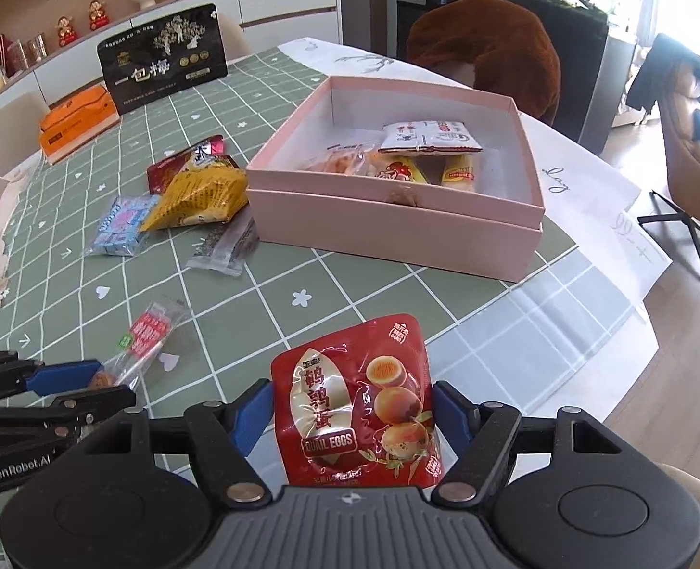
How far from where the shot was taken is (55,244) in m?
0.298

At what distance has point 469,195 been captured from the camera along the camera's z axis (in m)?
0.196

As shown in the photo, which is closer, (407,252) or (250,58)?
(407,252)

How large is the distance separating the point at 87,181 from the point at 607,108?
2306 millimetres

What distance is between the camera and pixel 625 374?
0.187m

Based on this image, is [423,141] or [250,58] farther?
[250,58]

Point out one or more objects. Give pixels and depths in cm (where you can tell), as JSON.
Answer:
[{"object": "pink box", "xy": [395, 218], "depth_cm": 22.1}, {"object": "orange carton", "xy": [80, 122], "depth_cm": 43.7}, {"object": "transparent wrapper", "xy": [226, 247]}, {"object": "blue-and-pink candy pack", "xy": [123, 225], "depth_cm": 28.2}, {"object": "red packet", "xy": [183, 162], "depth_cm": 33.3}, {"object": "black standing pouch", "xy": [164, 59], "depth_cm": 49.8}]

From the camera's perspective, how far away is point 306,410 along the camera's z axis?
0.123 metres

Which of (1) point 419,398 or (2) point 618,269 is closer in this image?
(1) point 419,398

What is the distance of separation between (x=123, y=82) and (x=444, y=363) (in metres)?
0.695

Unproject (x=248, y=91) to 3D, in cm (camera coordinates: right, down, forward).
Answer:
(-15.9, -30.4, 48.9)

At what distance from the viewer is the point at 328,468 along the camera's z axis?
114mm

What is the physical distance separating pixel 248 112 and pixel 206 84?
7.78 inches

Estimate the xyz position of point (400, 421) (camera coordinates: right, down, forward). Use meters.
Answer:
(0.018, 0.048, 0.119)

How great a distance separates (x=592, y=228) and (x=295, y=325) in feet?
0.892

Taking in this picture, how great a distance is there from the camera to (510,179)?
28.5 centimetres

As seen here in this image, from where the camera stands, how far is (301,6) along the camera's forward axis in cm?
112.7

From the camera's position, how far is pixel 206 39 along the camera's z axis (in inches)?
20.06
